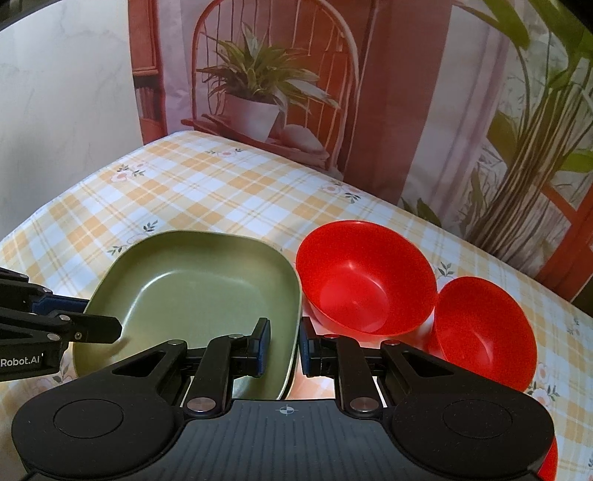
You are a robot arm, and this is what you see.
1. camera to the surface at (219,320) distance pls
Close to 16.9 cm.
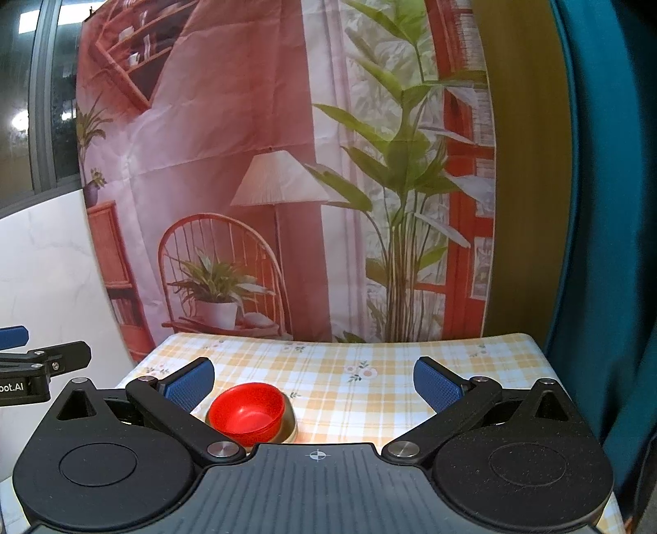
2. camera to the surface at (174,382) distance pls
Close to 9.6 cm.
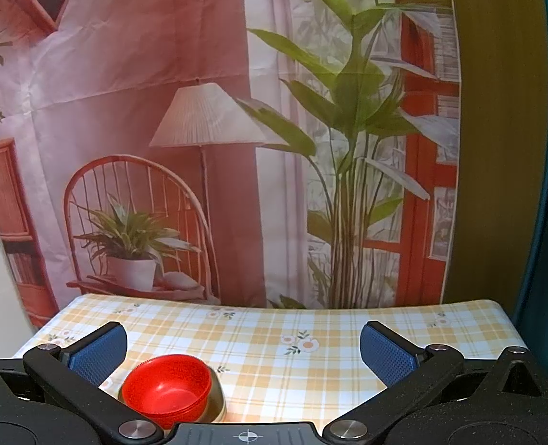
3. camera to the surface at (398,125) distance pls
Close to 61.7 cm.
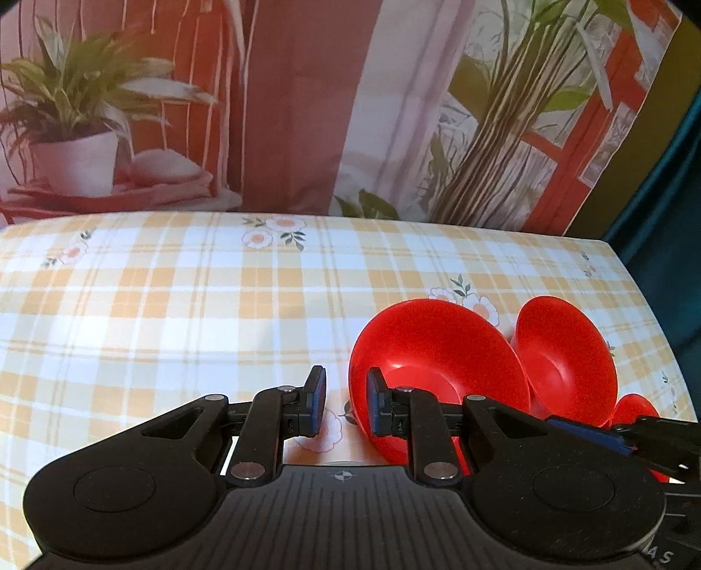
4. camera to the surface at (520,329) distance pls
Close to 23.2 cm.
